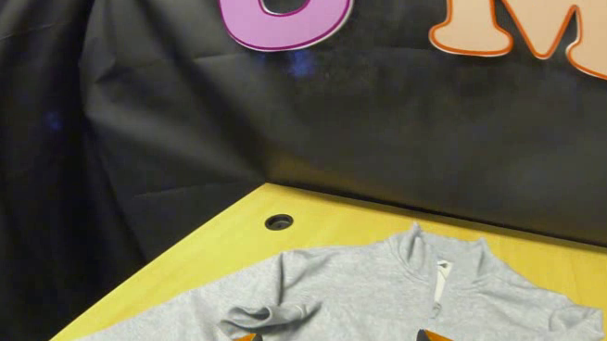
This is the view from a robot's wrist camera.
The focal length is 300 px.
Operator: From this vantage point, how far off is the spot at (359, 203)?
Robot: 59.7 centimeters.
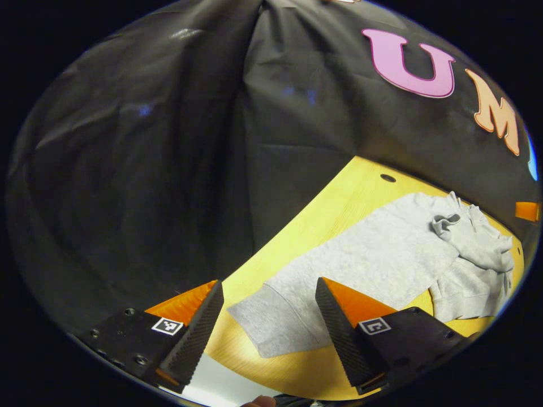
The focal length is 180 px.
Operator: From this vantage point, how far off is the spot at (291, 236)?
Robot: 26.9 centimeters.
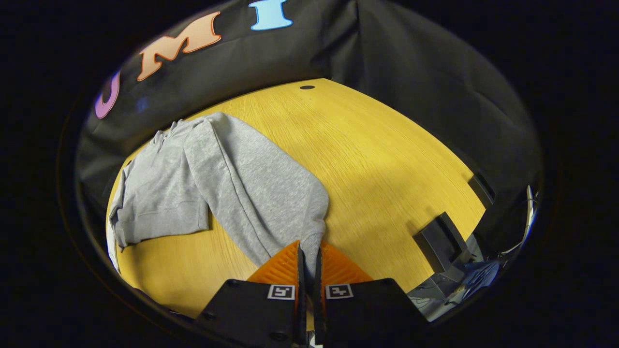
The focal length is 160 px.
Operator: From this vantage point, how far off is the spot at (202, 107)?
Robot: 47.1 centimeters.
